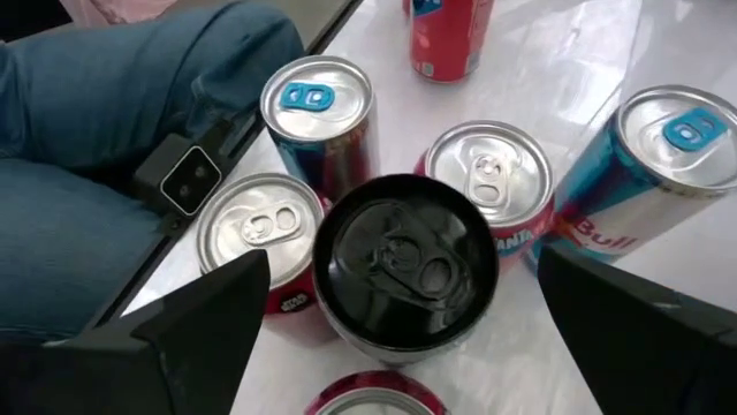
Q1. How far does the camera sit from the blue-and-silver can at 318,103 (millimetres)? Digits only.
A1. 173

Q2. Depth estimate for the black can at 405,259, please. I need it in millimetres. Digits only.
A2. 113

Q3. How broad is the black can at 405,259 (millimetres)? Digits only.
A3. 56

